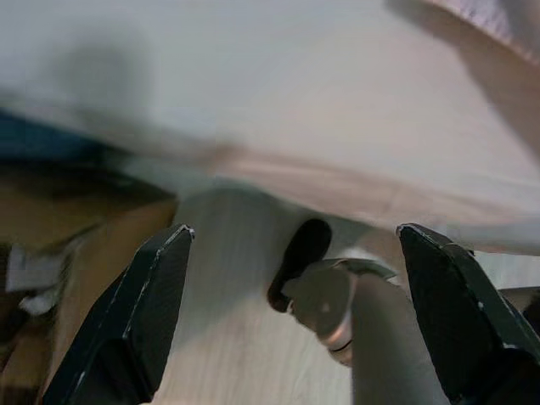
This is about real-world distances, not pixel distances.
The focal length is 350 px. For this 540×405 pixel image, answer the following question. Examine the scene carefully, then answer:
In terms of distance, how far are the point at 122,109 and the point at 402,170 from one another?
19.5cm

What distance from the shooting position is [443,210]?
0.765 feet

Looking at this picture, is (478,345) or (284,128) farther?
(284,128)

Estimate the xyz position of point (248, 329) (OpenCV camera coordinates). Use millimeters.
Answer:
(-43, 251, 685)

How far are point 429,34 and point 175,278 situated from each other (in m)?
0.207

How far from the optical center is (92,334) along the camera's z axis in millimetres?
66

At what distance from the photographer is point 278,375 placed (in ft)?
2.299

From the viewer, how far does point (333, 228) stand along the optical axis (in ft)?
2.089

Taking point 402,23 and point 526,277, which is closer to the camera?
point 402,23

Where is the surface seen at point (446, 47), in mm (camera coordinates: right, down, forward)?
(107, -94, 206)

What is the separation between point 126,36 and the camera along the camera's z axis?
8.98 inches

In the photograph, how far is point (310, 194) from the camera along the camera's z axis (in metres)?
0.260

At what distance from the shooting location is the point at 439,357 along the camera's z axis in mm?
83

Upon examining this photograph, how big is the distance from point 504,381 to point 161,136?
233 millimetres

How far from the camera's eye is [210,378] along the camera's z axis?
0.685 m

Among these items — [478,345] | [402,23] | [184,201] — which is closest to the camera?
[478,345]

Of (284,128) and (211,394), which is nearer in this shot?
(284,128)

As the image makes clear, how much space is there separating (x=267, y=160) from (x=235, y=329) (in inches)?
20.94

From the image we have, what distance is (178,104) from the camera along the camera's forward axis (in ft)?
0.763

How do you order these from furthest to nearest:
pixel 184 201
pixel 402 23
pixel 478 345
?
pixel 184 201, pixel 402 23, pixel 478 345

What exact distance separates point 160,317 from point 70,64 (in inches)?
8.91

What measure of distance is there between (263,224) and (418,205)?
443mm

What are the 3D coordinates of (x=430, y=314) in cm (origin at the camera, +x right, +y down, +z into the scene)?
(4.2, 2.9, 8.9)
